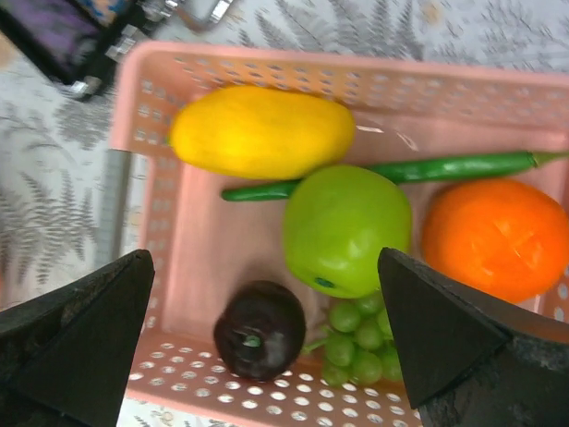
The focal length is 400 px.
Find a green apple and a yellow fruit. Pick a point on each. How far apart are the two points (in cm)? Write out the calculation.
Green apple: at (348, 216), depth ≈ 22.4 cm
Yellow fruit: at (253, 131), depth ≈ 24.3 cm
Difference in the image plane ≈ 7.4 cm
Depth difference = 24.3 - 22.4 = 1.9 cm
Distance = sqrt(difference in the image plane^2 + depth difference^2) = sqrt(7.4^2 + 1.9^2) = 7.6 cm
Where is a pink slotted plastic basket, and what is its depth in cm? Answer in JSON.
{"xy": [441, 110], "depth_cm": 25.8}
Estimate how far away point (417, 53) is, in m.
0.283
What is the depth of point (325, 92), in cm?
25.8
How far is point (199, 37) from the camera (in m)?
0.312
